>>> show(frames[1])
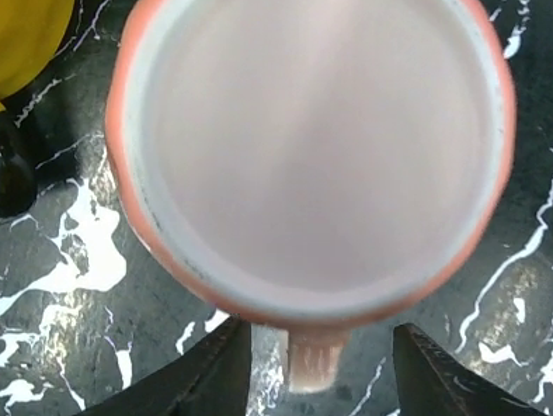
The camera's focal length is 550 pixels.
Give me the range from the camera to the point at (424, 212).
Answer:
10.3cm
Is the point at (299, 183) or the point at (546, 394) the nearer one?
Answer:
The point at (299, 183)
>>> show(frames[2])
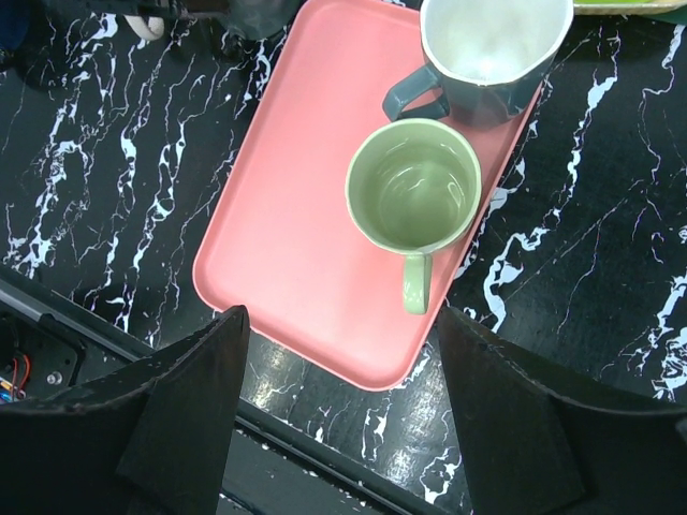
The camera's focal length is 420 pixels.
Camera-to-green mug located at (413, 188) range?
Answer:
34.6cm
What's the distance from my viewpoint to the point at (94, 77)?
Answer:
44.5cm
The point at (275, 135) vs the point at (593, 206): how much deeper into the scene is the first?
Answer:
6.6cm
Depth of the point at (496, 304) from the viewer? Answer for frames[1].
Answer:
20.6cm
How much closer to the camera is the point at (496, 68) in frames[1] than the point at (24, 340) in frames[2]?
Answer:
34.7cm
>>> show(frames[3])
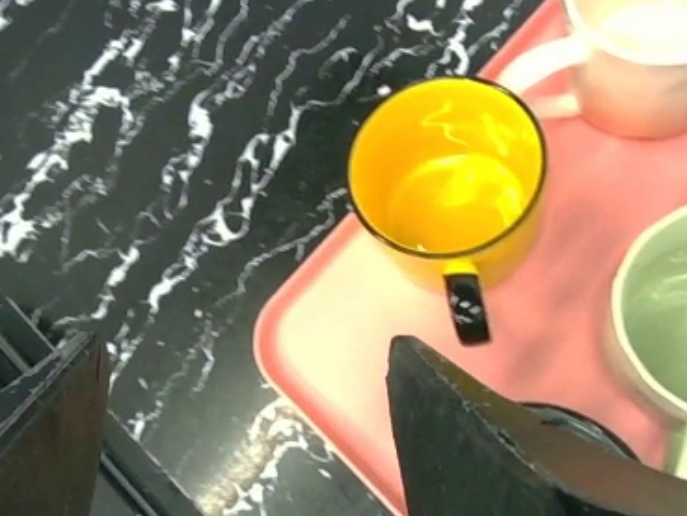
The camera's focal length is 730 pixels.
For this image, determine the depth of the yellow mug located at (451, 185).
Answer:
41.0cm
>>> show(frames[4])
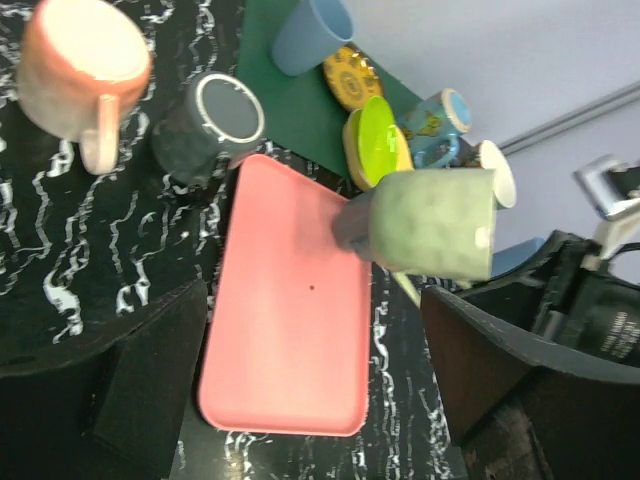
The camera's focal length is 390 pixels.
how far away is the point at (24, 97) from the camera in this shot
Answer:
31.5cm
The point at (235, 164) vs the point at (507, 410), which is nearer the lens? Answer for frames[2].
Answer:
The point at (507, 410)
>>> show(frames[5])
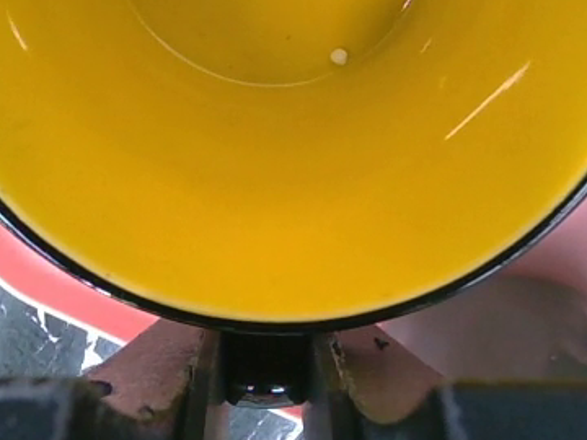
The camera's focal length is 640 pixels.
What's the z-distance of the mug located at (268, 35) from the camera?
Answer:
13.2cm
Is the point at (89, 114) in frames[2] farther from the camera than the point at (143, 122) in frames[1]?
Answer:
Yes
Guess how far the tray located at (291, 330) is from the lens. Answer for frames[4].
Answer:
44.7cm
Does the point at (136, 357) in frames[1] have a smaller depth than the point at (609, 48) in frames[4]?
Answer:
Yes
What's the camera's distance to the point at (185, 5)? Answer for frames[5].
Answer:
12.7cm
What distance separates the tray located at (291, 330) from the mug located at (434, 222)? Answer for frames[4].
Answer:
23.4cm
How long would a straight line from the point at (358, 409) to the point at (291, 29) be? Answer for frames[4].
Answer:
48.9cm
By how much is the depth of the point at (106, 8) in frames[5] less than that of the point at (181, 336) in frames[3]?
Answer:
31.9cm
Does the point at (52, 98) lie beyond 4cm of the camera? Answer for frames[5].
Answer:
Yes
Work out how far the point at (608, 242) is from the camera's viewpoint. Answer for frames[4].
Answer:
25.2cm
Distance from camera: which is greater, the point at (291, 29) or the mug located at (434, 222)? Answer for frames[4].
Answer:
The point at (291, 29)
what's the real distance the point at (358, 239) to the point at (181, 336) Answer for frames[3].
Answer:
12.1cm
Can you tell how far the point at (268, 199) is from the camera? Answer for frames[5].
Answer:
10.2cm
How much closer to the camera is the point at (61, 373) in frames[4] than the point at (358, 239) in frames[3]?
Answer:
35.7cm
